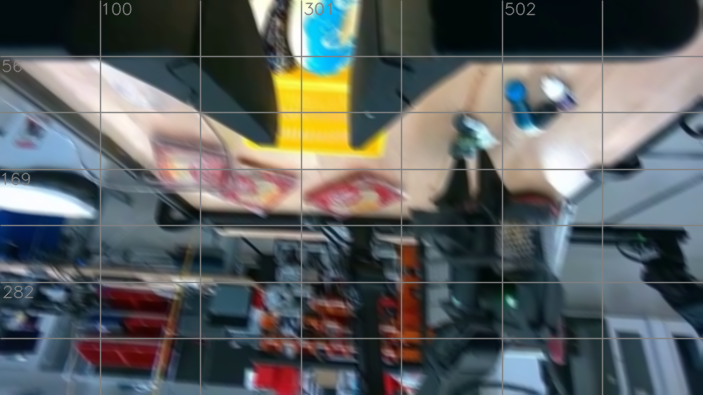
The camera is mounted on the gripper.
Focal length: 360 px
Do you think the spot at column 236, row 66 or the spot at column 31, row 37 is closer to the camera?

the spot at column 31, row 37

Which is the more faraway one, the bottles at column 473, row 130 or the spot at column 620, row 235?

the spot at column 620, row 235

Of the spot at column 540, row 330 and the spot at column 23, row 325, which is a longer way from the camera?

the spot at column 23, row 325

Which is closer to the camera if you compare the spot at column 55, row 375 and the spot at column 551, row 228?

the spot at column 551, row 228

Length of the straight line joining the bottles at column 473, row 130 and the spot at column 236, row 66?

37.4 cm

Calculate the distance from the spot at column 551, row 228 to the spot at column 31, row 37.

65.8 cm

